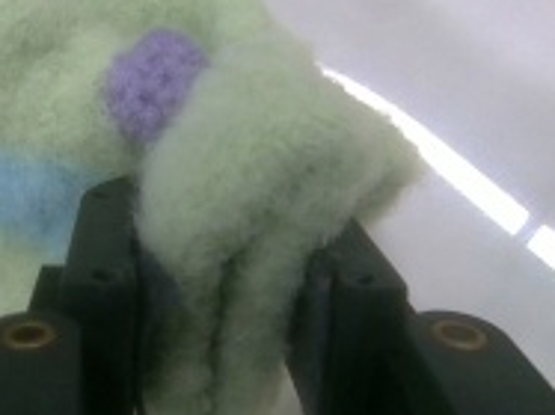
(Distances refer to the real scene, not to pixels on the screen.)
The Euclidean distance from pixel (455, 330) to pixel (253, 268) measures twenty-three millimetres.
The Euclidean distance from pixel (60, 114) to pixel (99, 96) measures five millimetres.
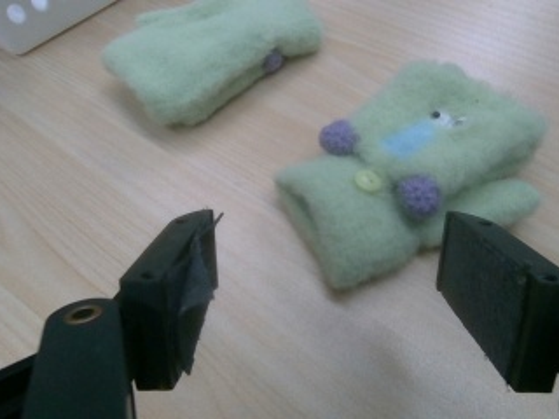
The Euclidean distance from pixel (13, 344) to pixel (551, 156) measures two hundred thirty-seven millimetres.
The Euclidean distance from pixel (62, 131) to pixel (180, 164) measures sixty-nine millimetres.
